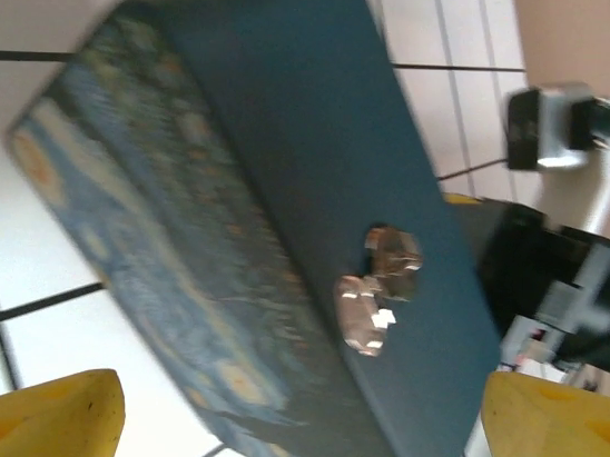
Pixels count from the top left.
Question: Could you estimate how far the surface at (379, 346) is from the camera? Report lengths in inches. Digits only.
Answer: 4.7

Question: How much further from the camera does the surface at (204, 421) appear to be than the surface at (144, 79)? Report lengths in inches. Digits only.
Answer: 4.5

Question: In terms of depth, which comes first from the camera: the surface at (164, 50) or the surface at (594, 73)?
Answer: surface at (164, 50)

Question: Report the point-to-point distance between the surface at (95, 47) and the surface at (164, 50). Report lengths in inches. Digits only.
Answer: 1.0

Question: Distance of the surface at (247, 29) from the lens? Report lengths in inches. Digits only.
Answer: 3.8

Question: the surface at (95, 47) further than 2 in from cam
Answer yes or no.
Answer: Yes.

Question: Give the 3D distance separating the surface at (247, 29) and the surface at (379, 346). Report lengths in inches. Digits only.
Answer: 3.4

